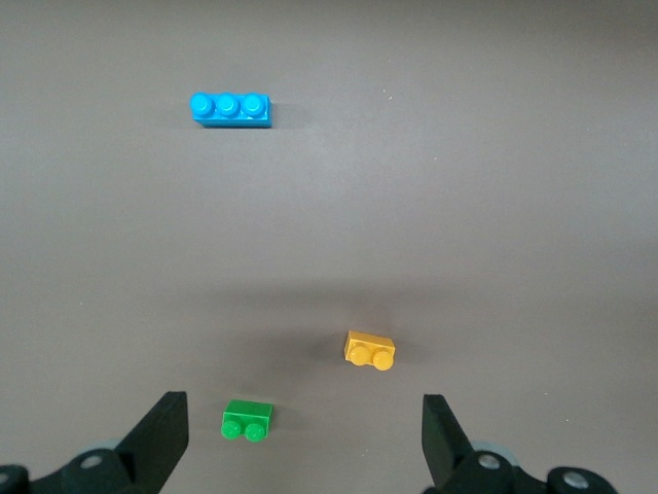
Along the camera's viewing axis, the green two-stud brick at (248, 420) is 533 mm out.
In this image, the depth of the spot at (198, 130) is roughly 531 mm.
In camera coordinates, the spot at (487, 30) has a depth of 523 mm.
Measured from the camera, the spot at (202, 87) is 525 mm away.
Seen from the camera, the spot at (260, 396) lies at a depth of 574 mm.
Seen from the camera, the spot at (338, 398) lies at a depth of 577 mm.
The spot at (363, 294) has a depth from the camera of 560 mm.
